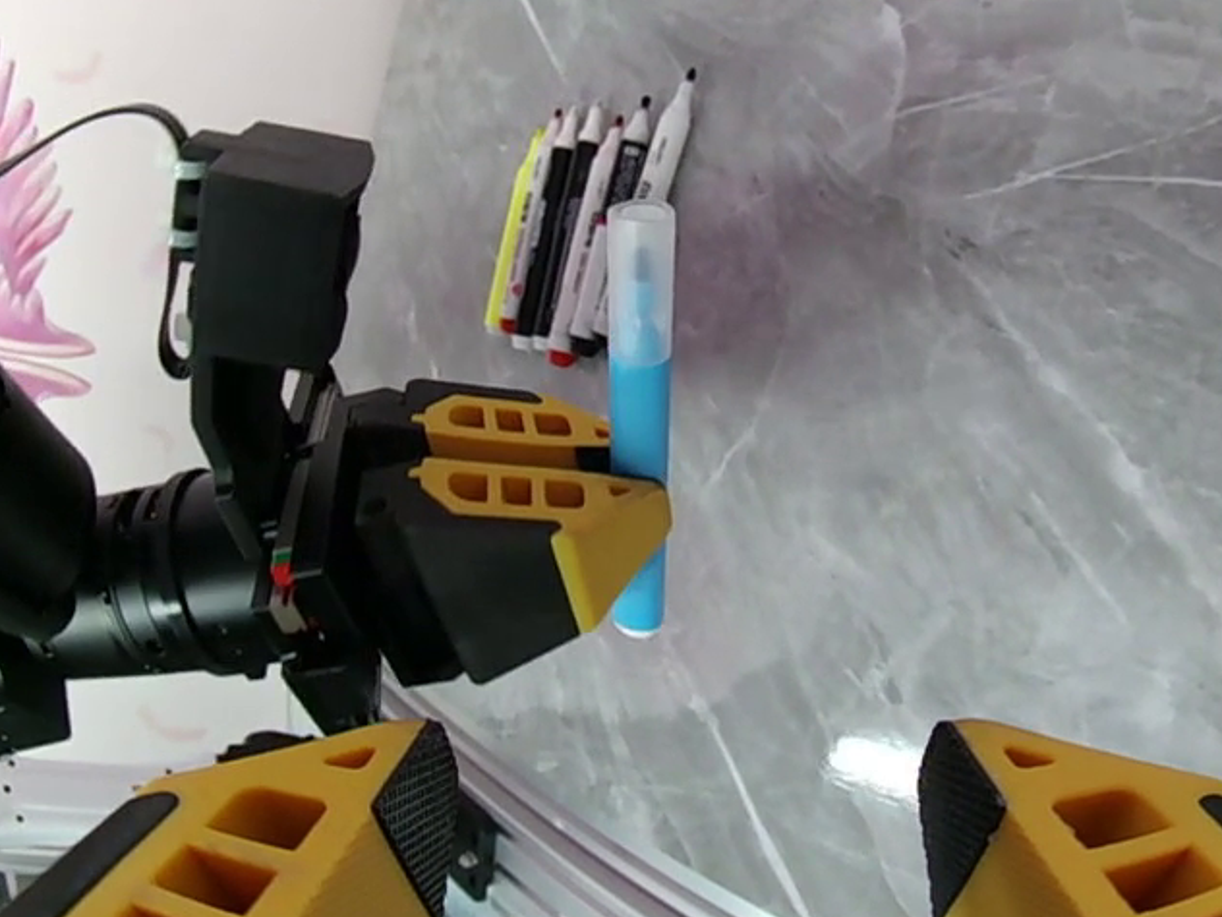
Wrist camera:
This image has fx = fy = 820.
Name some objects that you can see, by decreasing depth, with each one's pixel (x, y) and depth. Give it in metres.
white marker: [530, 217]; 0.447 m
black marker: [561, 155]; 0.439 m
black marker: [590, 136]; 0.424 m
white marker: [592, 204]; 0.408 m
white marker: [592, 289]; 0.397 m
white marker: [673, 126]; 0.376 m
white marker cap: [640, 236]; 0.184 m

